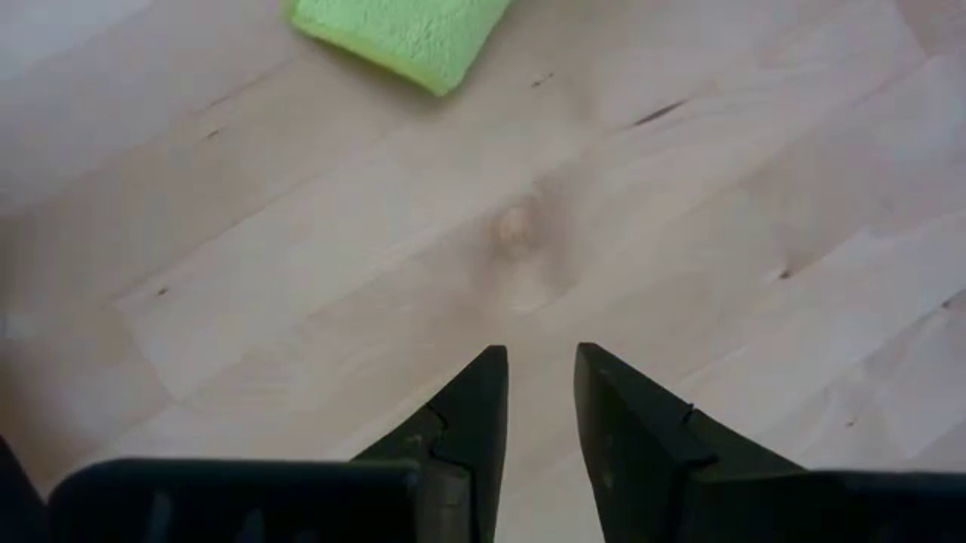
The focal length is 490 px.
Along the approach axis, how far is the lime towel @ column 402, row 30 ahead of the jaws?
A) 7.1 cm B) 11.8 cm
B)

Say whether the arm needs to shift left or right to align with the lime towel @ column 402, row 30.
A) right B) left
B)

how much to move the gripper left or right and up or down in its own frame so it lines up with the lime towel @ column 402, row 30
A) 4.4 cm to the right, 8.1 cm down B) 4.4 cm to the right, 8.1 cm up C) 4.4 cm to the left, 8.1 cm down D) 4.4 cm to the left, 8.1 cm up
D)

